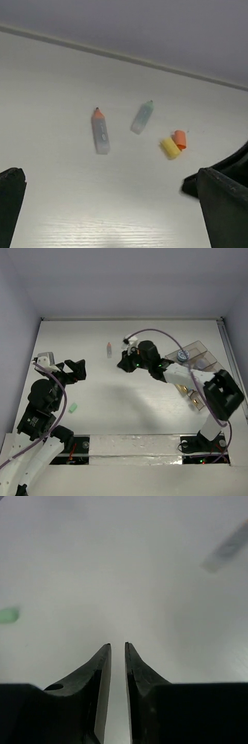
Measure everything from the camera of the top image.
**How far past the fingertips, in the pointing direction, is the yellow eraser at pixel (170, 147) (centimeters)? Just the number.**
27.3

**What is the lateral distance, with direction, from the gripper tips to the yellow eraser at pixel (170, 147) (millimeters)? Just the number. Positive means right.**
104

